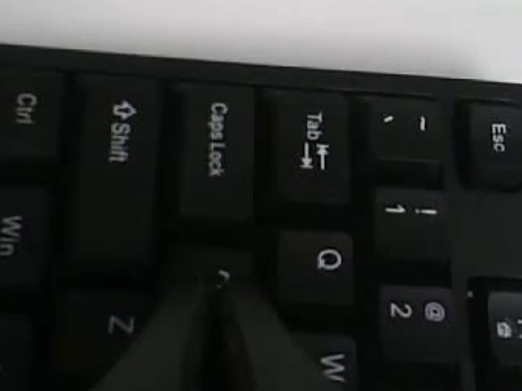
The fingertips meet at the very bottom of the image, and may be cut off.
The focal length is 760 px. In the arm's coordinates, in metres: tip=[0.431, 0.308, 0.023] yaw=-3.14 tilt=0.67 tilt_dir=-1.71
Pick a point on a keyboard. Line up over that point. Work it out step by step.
Keyboard: at (405, 212)
Going straight down, the gripper lands at: (187, 378)
Error right in the picture ≈ 0.039 m
Error up in the picture ≈ 0.031 m
Picture right, in the arm's axes = (cos(yaw), sin(yaw)) = (cos(-3.14), sin(-3.14)) = (-1.000, -0.002)
Picture up, in the arm's axes = (-sin(yaw), cos(yaw)) = (0.002, -1.000)
Move = error right × picture right + error up × picture up = 0.039 × (-1.000, -0.002) + 0.031 × (0.002, -1.000) = (-0.039, -0.031) m
Target = tip + move = (0.431, 0.308) + (-0.039, -0.031) = (0.392, 0.277) m
Distance to move = √((-0.039)² + (-0.031)²) = 0.050 m
Lined up before the move (within 0.02 m)? 0.050 ≥ 0.02, so no
